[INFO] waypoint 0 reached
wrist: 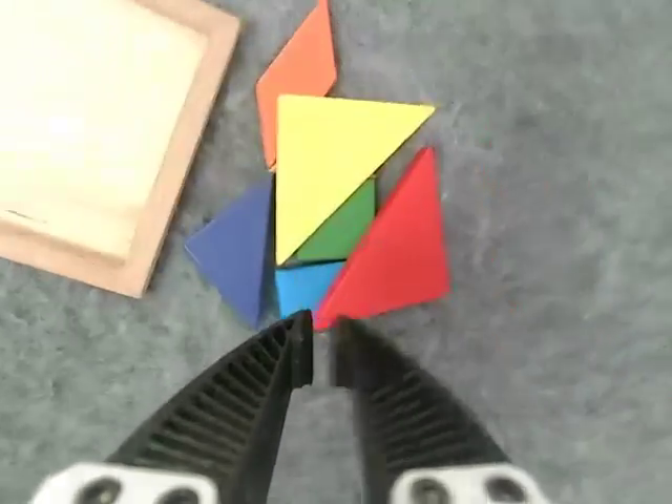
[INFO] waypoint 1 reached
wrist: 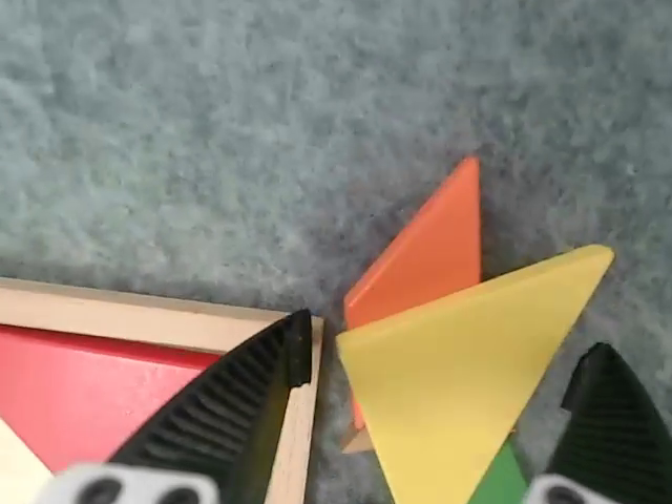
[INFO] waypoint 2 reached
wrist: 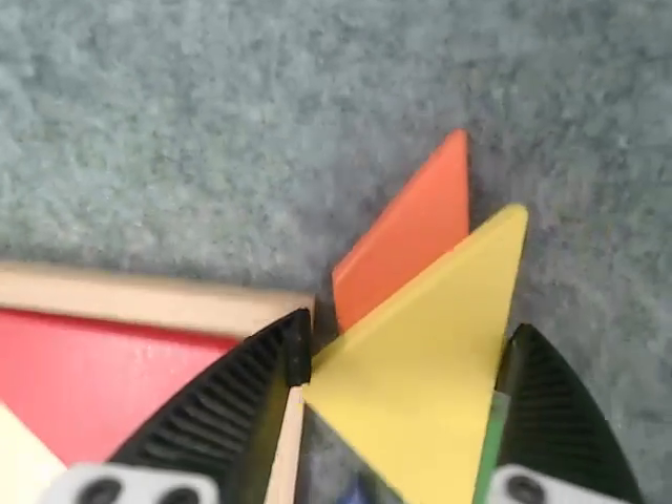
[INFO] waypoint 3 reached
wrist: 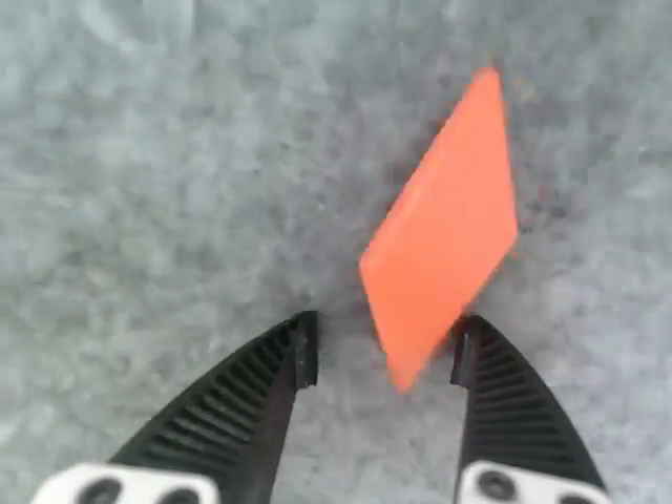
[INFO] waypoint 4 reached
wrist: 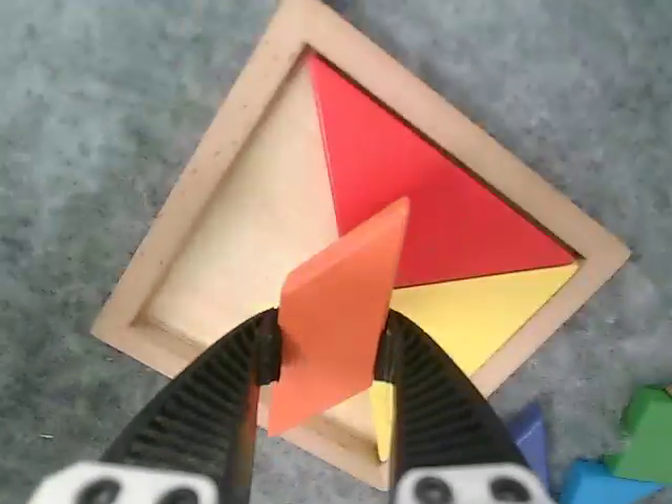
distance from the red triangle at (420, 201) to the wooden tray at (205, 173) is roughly 6.4 centimetres
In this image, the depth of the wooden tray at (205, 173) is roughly 14.2 centimetres.
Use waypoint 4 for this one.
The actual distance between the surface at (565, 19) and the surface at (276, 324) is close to 11.3 centimetres.
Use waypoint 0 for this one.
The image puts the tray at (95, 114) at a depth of 19.2 centimetres.
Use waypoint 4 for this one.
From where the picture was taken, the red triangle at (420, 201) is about 13.8 centimetres away.
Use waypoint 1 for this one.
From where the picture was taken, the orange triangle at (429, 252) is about 12.0 centimetres away.
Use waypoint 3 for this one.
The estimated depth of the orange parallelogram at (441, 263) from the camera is 10.6 centimetres.
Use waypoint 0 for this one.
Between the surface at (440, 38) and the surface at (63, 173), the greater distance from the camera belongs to the surface at (440, 38).
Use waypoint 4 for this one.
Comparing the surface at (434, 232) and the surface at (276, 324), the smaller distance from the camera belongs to the surface at (276, 324).
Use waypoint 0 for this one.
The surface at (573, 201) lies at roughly 23.9 centimetres from the camera.
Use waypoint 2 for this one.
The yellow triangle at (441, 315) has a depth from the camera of 11.4 centimetres.
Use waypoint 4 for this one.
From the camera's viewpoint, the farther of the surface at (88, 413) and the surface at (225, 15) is the surface at (88, 413).
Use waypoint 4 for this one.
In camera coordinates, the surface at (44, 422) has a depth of 18.3 centimetres.
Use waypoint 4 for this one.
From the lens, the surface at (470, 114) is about 14.0 centimetres away.
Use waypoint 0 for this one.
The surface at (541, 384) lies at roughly 24.0 centimetres from the camera.
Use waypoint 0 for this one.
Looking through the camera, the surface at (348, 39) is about 21.3 centimetres away.
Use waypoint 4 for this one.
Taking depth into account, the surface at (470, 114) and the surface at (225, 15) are 7.5 centimetres apart.
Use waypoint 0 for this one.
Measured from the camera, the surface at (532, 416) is 24.0 centimetres away.
